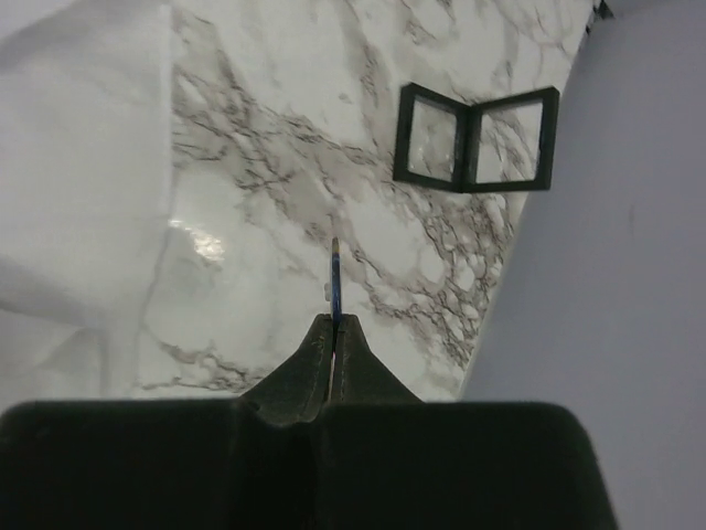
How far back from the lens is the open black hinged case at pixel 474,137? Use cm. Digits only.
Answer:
34.0
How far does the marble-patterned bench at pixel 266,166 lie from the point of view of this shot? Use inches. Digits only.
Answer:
10.0
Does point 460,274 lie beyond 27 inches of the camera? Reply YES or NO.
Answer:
NO
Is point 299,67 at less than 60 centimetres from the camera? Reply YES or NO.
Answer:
YES
